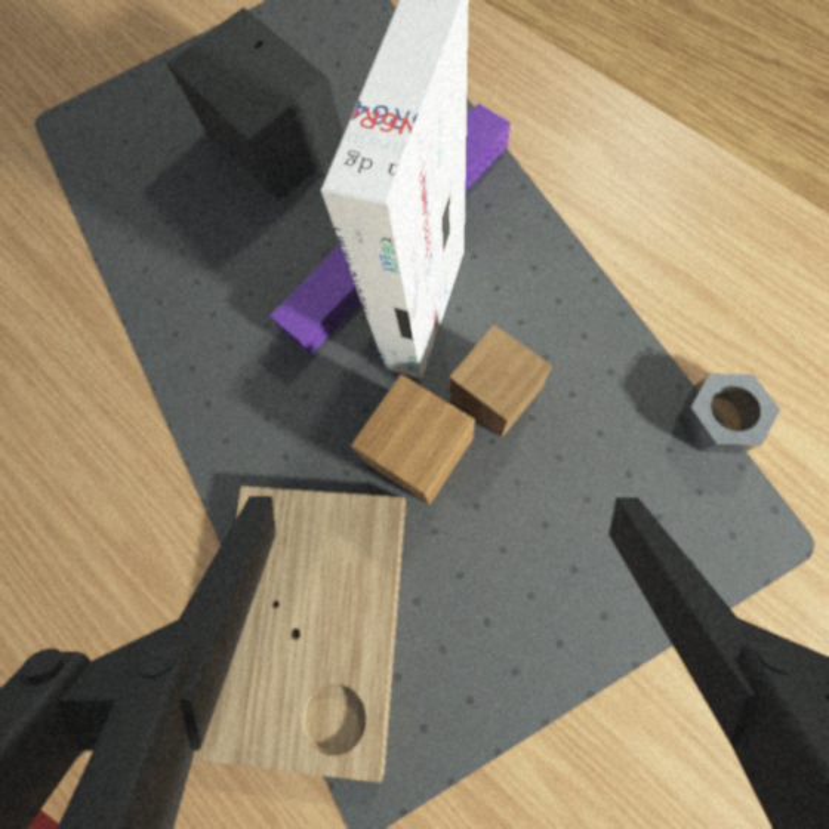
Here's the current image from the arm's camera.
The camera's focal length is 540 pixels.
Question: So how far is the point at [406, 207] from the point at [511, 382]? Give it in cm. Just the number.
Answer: 11.8

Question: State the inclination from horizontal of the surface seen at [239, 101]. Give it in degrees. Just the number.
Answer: 0

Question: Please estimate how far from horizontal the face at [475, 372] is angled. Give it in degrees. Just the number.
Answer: 0

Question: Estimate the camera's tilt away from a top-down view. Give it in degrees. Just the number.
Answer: 16

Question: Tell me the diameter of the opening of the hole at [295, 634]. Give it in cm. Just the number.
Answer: 0.6

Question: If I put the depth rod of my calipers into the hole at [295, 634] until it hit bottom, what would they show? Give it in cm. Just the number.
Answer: 0.8

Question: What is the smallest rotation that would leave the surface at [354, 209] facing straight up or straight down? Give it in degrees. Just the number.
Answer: 90

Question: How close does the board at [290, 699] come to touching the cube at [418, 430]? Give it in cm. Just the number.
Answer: 0.5

